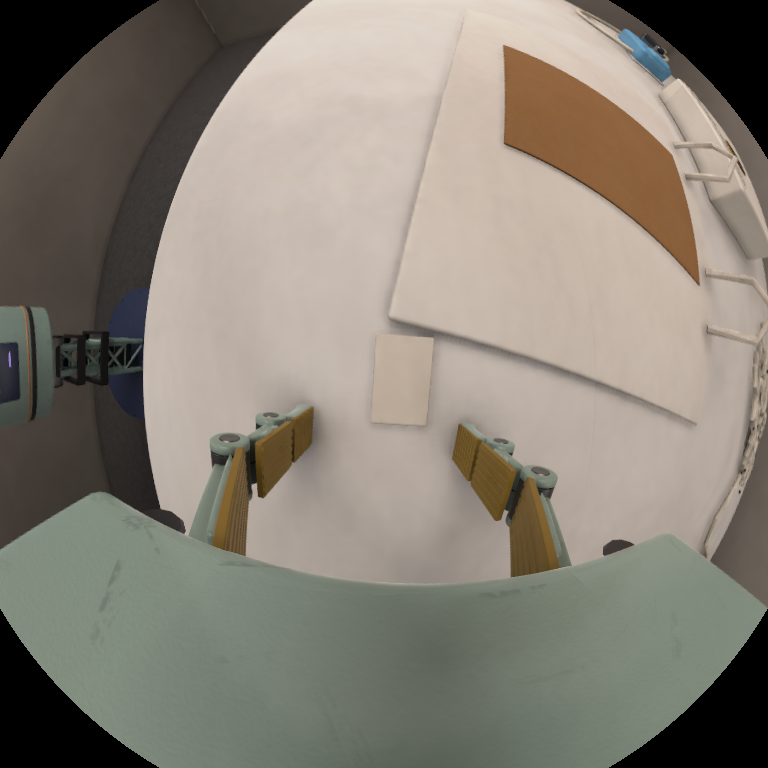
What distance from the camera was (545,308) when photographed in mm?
192

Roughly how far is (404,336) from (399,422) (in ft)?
0.219

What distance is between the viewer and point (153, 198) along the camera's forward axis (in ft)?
2.686

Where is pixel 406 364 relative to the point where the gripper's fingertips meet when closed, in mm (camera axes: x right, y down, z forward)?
(17, -58, 7)

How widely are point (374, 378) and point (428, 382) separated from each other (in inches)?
1.64

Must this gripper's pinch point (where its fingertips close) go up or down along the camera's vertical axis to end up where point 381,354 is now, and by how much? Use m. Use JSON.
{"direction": "up", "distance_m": 0.065}

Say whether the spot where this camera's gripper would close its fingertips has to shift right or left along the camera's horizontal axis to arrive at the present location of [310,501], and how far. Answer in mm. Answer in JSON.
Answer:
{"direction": "left", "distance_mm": 67}

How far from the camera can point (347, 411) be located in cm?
21.0

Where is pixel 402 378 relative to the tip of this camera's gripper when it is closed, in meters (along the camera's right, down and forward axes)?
(0.014, -0.047, 0.009)

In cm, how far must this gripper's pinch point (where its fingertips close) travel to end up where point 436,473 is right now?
6.0

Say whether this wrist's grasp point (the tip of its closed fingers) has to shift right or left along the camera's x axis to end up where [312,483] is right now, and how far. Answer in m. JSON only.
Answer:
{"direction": "left", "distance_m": 0.063}

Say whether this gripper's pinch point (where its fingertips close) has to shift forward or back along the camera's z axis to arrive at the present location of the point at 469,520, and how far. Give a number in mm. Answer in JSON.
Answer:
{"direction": "forward", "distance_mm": 29}

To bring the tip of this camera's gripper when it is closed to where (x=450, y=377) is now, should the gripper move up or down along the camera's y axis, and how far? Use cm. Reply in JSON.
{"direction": "up", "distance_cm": 4.8}

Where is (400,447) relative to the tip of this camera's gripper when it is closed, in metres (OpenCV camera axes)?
(0.013, 0.009, 0.019)

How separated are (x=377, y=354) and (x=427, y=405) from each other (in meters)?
0.055

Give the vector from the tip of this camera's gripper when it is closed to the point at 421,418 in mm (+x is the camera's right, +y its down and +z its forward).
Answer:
(29, -16, 13)

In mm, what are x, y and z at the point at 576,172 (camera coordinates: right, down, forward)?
(205, -225, 168)

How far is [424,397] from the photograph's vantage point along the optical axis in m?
0.206

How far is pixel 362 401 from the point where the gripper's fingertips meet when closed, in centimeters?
3.7

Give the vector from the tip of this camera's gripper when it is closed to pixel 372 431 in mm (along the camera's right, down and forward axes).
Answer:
(-10, -5, 17)
